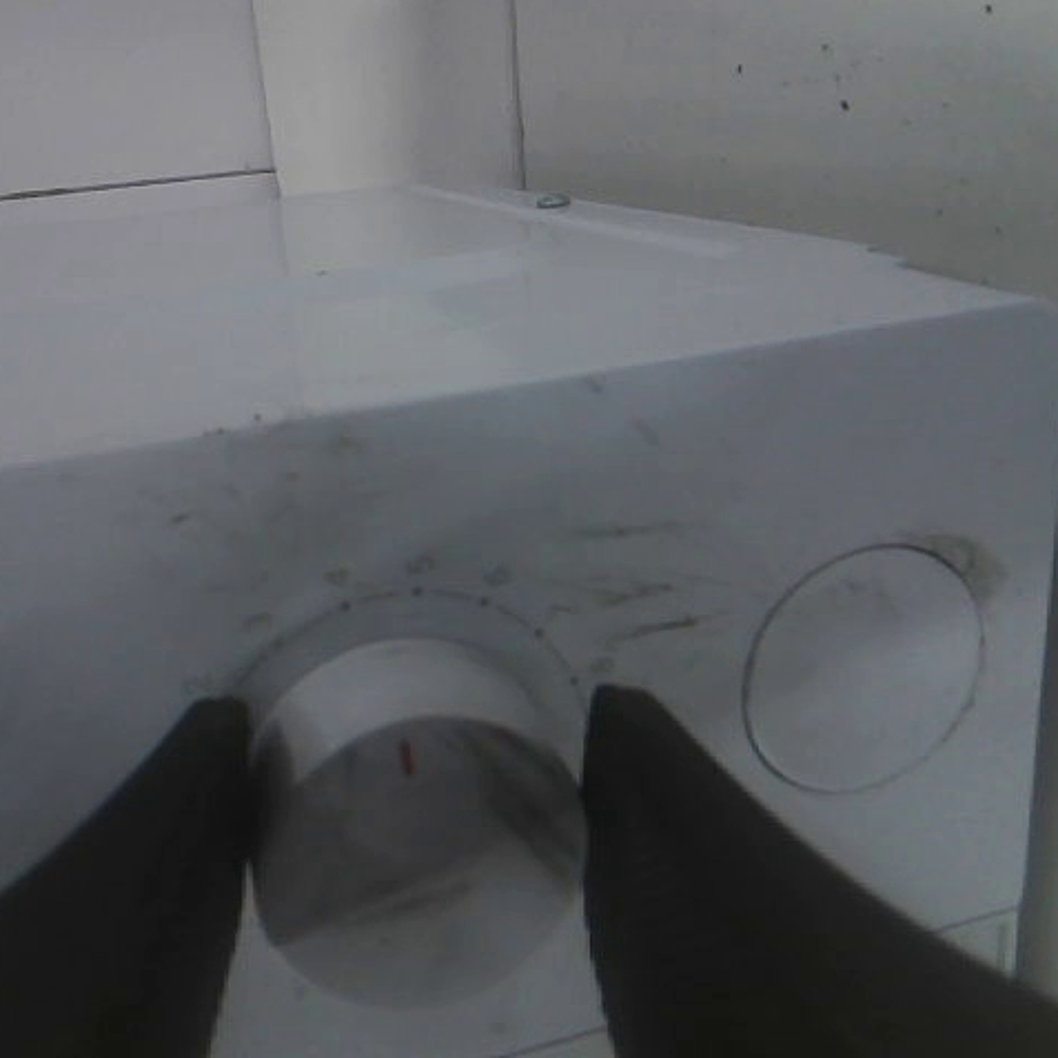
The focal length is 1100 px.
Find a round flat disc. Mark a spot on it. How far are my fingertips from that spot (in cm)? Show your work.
Where the fingertips would meet: pixel (412, 771), depth: about 12.0 cm
Round flat disc: pixel (866, 673), depth: about 14.6 cm
Ahead = object depth - fingertip depth = 14.6 - 12.0 = 2.6 cm
Right of the fingertips: about 5.9 cm
Down from the fingertips: about -0.6 cm
Total distance = sqrt(ahead^2 + right^2 + down^2) = sqrt(2.6^2 + 5.9^2 + (-0.6)^2) = 6.5 cm
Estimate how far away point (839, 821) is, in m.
0.152
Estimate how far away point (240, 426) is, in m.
0.117
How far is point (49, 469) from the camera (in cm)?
11.3
